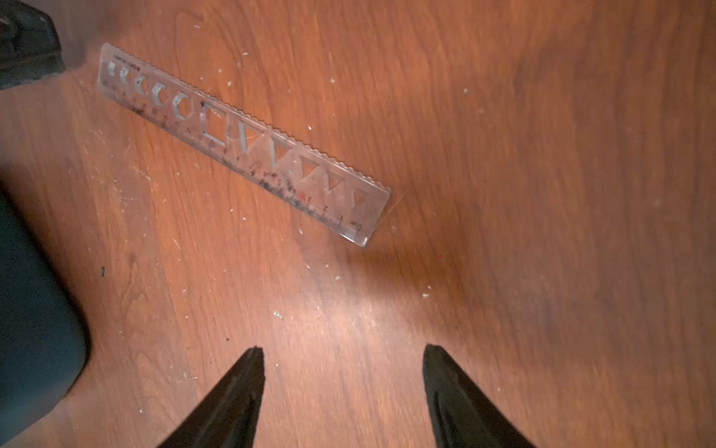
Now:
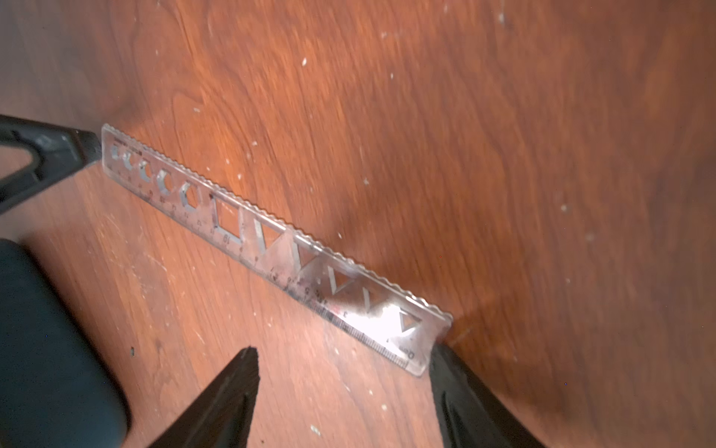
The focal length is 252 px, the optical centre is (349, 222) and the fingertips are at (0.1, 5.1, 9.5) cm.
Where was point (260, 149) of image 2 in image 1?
[250, 58]
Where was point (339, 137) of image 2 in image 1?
[314, 45]
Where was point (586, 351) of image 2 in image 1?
[479, 200]
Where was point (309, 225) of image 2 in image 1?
[285, 122]
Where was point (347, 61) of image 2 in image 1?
out of view
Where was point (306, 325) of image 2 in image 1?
[277, 213]
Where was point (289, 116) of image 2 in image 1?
[276, 29]
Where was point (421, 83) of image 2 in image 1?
[375, 2]
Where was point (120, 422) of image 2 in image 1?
[80, 354]
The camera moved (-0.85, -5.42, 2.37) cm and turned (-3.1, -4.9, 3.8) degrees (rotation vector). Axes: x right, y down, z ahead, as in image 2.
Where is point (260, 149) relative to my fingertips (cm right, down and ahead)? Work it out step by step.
Match in image 1: (250, 58)
Lens distortion: small, but non-square pixels can throw off triangulation
Depth ≈ 10.7 cm
Right of the camera ≈ -3.8 cm
Down from the camera ≈ -2.9 cm
From the fingertips = (right, down, depth) - fingertips = (-3.8, -2.9, 10.7) - (0.1, 5.1, 9.5) = (-3.9, -8.0, 1.2) cm
Would the fingertips close on that exact spot? no
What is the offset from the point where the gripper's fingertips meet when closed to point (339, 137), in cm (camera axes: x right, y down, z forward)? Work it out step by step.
Match in image 1: (314, 45)
Lens distortion: small, but non-square pixels can throw off triangulation
Depth ≈ 9.2 cm
Right of the camera ≈ -0.4 cm
Down from the camera ≈ -2.9 cm
From the fingertips = (right, down, depth) - fingertips = (-0.4, -2.9, 9.2) - (0.1, 5.1, 9.5) = (-0.5, -8.0, -0.3) cm
Would the fingertips close on that exact spot? no
